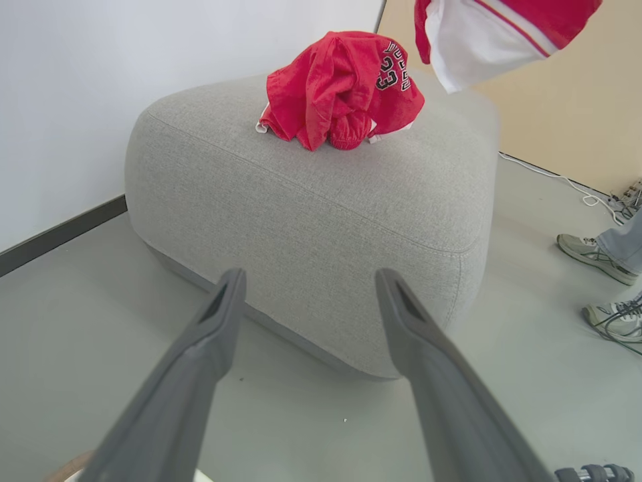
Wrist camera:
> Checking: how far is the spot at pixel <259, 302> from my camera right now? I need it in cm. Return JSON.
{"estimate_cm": 49.5}
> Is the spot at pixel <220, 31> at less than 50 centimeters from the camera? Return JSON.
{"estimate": false}
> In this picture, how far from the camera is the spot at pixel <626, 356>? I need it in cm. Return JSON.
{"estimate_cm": 80.5}
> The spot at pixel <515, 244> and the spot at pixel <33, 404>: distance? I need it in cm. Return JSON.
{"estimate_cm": 126.3}
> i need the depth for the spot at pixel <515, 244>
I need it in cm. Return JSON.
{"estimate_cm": 109.6}
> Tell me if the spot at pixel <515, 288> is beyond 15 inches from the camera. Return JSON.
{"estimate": true}
